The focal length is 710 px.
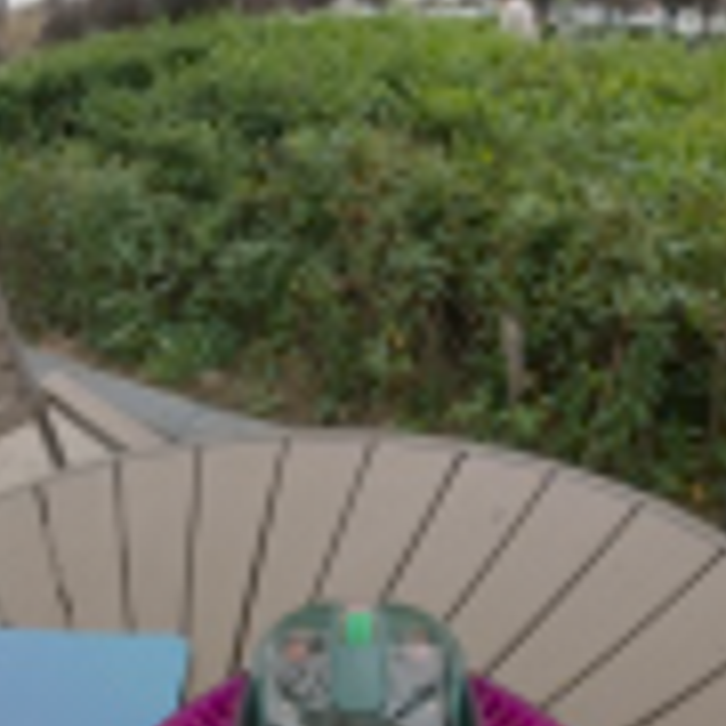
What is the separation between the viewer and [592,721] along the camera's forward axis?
0.322 metres

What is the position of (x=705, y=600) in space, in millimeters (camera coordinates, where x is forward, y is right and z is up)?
(384, 214, -144)

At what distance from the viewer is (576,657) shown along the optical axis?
0.362 m

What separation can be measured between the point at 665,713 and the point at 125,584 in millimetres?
350

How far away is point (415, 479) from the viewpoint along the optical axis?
524mm

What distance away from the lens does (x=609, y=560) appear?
1.403ft

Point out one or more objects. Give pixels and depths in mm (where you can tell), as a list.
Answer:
- round wooden slatted table (673, 609): 383 mm
- green hedge (512, 246)

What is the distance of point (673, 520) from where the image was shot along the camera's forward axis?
45.1cm

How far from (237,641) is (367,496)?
0.508ft

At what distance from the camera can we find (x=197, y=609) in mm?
422

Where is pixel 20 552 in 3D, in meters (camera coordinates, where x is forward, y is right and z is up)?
(0.476, -0.260, -0.139)

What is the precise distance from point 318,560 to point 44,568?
7.97 inches

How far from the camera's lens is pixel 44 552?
47.4cm

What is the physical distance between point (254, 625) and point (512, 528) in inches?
7.30

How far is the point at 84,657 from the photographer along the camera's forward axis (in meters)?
0.378
